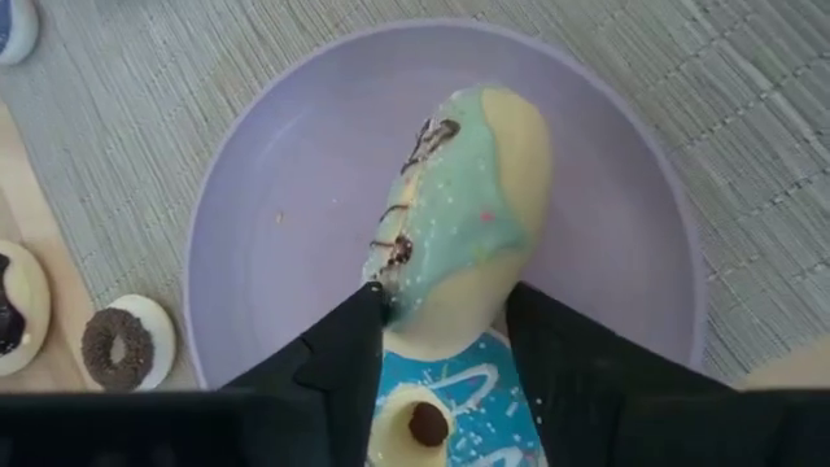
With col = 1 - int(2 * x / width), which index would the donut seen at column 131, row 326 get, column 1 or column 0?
column 1
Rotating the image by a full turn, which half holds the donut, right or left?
left
